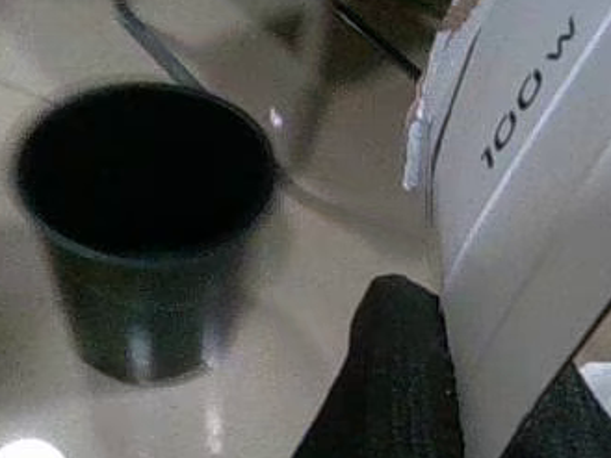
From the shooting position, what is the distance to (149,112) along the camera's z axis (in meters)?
0.829

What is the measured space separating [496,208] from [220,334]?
2.613ft

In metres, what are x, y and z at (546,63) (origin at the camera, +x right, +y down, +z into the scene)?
(0.024, -0.016, 0.073)

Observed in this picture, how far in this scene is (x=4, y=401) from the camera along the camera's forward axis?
837mm

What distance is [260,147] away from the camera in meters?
0.779

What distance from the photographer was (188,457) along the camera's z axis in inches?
32.22

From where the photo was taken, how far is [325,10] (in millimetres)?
861

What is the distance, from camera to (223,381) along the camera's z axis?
87.6cm

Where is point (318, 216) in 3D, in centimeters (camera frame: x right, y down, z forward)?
(1.7, -1.8, 104.2)

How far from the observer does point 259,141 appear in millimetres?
783

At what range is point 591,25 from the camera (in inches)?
2.69

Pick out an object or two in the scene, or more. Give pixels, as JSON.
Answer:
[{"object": "bin", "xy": [145, 221]}]
